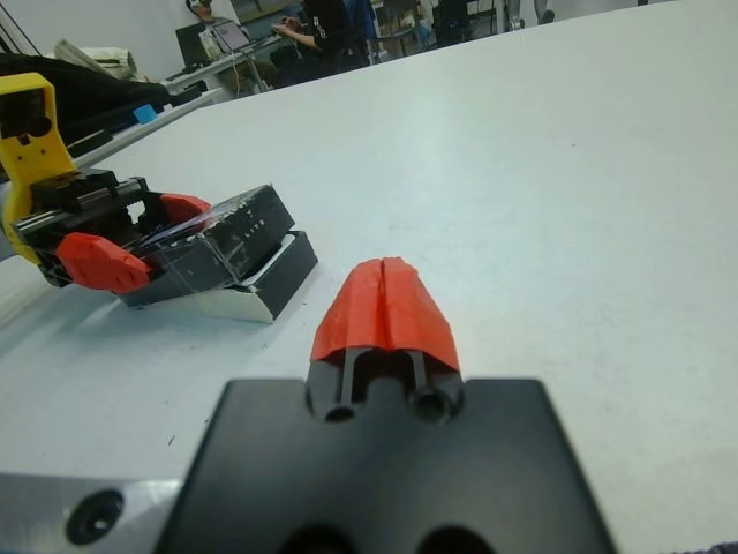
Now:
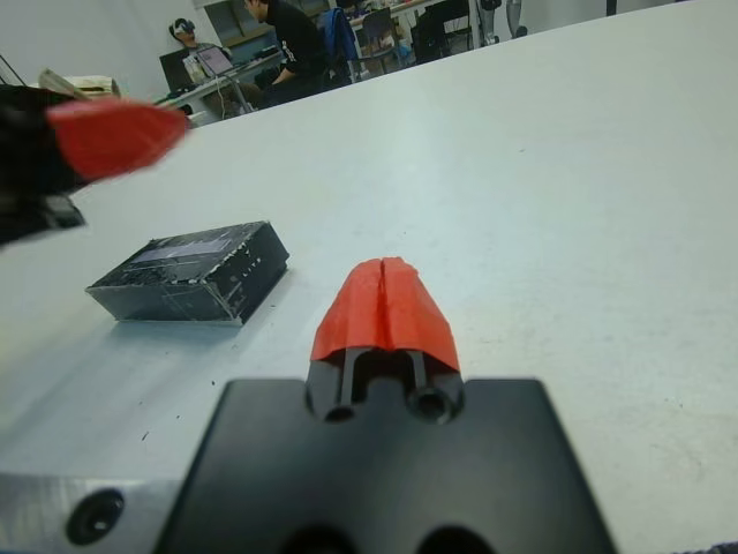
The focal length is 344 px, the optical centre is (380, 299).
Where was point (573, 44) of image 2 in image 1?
[611, 35]
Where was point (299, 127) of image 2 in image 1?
[320, 111]
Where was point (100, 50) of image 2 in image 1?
[116, 22]
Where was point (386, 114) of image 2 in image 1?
[412, 102]
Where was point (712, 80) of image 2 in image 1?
out of view
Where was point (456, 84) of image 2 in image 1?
[485, 72]
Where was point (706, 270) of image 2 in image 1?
out of view
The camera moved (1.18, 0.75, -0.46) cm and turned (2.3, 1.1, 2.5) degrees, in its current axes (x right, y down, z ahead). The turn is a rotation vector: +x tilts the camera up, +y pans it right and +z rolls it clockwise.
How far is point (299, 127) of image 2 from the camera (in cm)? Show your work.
In image 1: (320, 111)
Lens distortion: small
Corrected for the turn = (320, 111) rotated by (-2.3, -1.1, -2.5) degrees = (307, 131)
Shift in x = 307 - 299 = 8 px, too small to triangulate
Depth ≈ 50.2 cm
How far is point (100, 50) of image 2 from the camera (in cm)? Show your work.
In image 1: (116, 22)
Lens distortion: too large to triangulate
Depth ≈ 243.5 cm
